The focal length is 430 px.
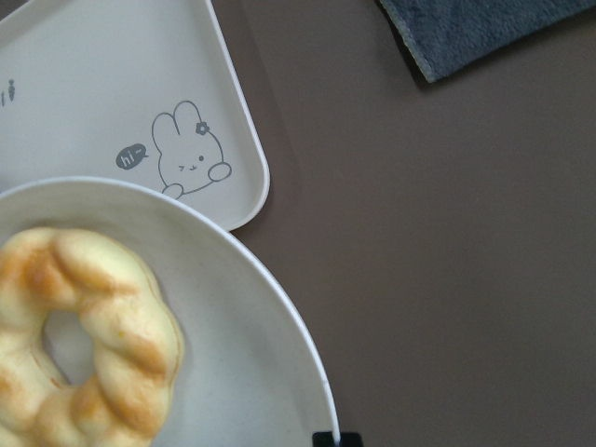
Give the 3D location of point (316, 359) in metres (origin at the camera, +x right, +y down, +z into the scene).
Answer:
(0.007, 0.054, 0.168)

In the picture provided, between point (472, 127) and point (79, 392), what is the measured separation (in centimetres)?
24.2

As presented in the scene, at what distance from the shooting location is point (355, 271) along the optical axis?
0.278 m

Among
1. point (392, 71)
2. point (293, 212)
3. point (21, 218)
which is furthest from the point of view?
point (293, 212)

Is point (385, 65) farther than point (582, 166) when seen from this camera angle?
Yes

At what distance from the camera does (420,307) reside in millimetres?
266

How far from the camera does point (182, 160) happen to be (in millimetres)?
308

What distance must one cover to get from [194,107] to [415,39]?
15.4 centimetres

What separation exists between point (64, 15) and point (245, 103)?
176 mm

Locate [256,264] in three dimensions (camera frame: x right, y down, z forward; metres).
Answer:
(-0.017, 0.017, 0.174)

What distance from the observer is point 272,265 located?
11.61 inches

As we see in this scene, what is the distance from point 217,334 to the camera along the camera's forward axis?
18.4 centimetres

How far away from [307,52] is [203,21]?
0.082 m

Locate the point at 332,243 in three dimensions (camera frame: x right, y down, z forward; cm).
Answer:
(2.2, 1.4, 28.1)

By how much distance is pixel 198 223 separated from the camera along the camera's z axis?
0.559 ft

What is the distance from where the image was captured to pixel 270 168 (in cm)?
29.3

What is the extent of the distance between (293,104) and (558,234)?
0.177 m

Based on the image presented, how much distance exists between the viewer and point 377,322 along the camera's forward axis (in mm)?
275

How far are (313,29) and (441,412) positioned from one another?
256 millimetres

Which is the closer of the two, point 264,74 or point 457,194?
point 457,194

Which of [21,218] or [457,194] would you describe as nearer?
[21,218]

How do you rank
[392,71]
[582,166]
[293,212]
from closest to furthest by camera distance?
[582,166] → [392,71] → [293,212]

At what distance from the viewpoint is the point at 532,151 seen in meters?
0.244
